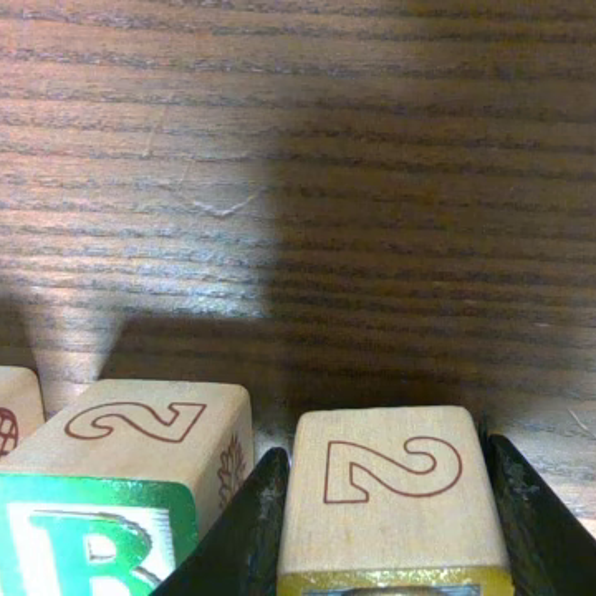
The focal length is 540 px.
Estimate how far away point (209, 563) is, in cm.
6.1
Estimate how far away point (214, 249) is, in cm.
9.3
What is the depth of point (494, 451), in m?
0.086
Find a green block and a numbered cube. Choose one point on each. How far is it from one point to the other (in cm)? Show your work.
Green block: at (91, 535), depth ≈ 7.5 cm
Numbered cube: at (389, 502), depth ≈ 7.6 cm
Gap in the image plane ≈ 4.2 cm
Depth gap = 7.6 - 7.5 = 0.1 cm
Distance = sqrt(gap in the image plane^2 + depth gap^2) = sqrt(4.2^2 + 0.1^2) = 4.2 cm
